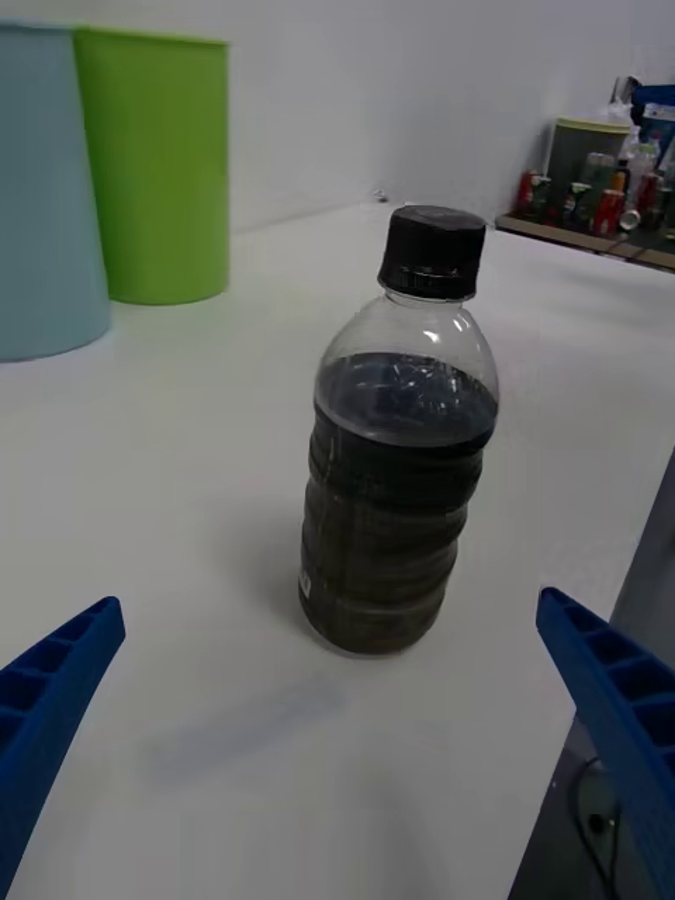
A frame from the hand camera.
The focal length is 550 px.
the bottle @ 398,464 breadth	6.3 centimetres
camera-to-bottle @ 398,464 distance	18.6 centimetres
